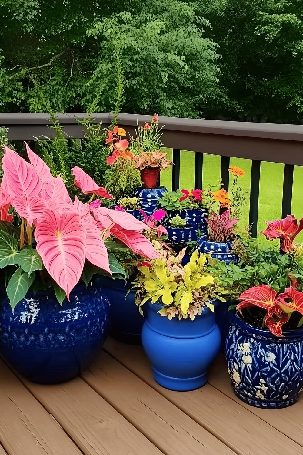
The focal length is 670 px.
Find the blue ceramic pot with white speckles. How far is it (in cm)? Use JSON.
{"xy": [217, 249], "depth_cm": 299.3}
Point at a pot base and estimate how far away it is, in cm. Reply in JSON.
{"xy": [264, 402], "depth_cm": 262.0}
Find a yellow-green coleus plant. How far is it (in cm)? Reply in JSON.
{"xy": [177, 284], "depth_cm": 271.1}
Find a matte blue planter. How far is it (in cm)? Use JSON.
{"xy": [181, 347], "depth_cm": 266.2}
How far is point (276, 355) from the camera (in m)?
2.540
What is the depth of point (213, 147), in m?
3.279
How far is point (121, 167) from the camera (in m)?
3.414
